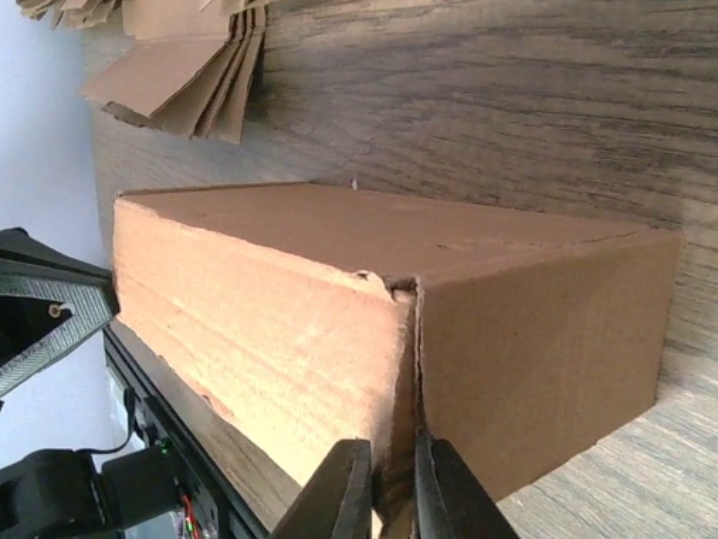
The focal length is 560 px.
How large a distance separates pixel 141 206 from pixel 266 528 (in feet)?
0.960

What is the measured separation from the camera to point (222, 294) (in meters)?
0.144

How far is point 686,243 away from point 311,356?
0.099m

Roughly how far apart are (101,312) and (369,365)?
0.170 metres

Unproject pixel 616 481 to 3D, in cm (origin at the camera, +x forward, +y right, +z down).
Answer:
(16.3, 7.8, 6.4)

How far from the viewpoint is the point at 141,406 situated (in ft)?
2.004

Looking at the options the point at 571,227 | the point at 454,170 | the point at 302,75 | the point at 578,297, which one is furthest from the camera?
the point at 302,75

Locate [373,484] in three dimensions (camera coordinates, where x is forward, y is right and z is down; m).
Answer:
(0.093, 0.003, 0.036)

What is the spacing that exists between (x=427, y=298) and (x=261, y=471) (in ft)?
1.114

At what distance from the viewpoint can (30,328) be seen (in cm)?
23.9

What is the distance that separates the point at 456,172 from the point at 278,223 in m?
0.076

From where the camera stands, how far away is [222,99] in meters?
0.294

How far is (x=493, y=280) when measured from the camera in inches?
3.78

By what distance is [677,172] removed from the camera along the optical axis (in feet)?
0.444

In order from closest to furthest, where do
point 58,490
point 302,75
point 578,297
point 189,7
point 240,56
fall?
1. point 578,297
2. point 302,75
3. point 240,56
4. point 189,7
5. point 58,490

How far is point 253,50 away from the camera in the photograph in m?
0.291

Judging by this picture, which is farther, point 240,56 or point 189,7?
point 189,7

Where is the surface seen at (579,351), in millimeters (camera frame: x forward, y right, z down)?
(118, 48, 18)

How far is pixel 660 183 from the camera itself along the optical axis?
0.457ft

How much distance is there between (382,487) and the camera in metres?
0.092

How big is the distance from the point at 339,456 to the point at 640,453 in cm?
11.4

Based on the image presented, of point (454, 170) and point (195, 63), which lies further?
point (195, 63)

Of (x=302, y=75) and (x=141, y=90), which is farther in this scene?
(x=141, y=90)
